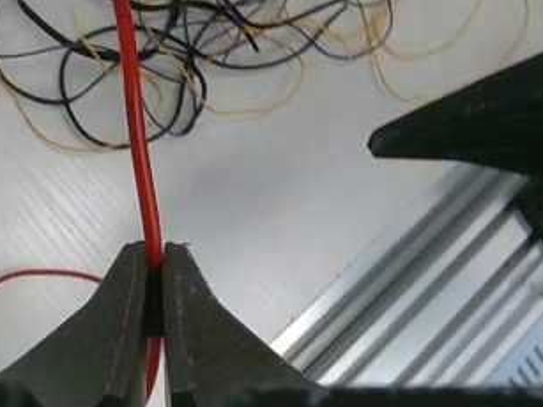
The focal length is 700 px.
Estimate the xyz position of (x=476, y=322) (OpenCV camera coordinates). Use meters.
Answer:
(0.146, 0.086, 0.532)

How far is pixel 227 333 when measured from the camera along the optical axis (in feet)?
0.31

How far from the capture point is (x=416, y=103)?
1.745 feet

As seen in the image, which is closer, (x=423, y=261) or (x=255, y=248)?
(x=255, y=248)

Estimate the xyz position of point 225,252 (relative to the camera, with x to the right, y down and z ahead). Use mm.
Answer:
(-31, 32, 460)

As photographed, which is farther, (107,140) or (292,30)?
(292,30)

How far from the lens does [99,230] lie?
0.43 meters

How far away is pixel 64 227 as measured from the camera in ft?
1.37

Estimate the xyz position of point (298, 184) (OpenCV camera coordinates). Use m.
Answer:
(0.017, -0.013, 0.486)

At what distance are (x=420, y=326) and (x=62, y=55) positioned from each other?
30.9cm

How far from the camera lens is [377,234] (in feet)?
1.67

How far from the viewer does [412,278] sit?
1.692ft

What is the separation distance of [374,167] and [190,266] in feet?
1.30

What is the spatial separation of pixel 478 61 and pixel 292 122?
0.551ft

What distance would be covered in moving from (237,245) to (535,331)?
24.2 centimetres

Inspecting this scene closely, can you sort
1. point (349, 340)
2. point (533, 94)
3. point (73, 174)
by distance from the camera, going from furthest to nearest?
1. point (349, 340)
2. point (73, 174)
3. point (533, 94)

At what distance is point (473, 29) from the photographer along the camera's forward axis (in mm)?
560

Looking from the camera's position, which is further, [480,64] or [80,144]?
[480,64]

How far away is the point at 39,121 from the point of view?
0.42 meters

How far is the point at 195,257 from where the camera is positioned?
451mm

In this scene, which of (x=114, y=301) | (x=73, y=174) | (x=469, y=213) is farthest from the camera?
(x=469, y=213)

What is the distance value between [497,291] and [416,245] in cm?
7.4

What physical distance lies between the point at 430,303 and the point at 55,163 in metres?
0.28
